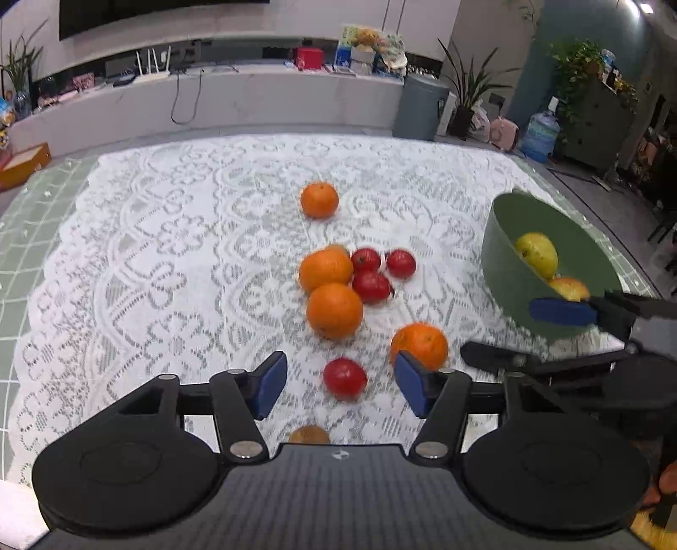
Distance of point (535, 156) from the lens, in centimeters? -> approx. 205.9 cm
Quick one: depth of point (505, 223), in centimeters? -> approx. 35.3 cm
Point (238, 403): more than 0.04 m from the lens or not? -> yes
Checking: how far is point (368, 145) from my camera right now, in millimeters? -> approx. 540 mm
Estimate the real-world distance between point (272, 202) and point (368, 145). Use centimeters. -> approx. 26.2 cm
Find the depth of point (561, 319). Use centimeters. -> approx. 19.5 cm
